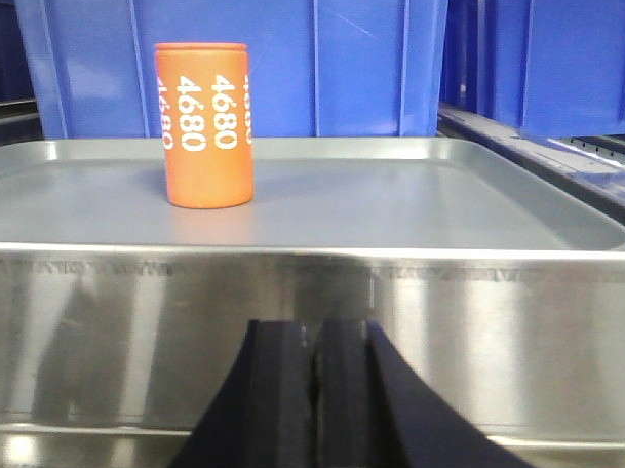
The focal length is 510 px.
1. Answer this for the image: the surface at (x=86, y=38) closer to the camera than the orange capacitor at (x=203, y=124)? Reply YES or NO.
NO
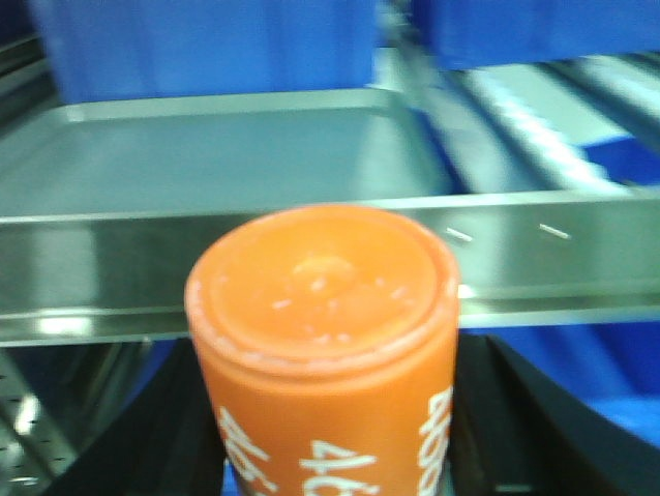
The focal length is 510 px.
2. Answer this for the image: the orange capacitor at (x=322, y=343) closer to the camera than the surface at (x=490, y=77)? Reply YES or NO.
YES
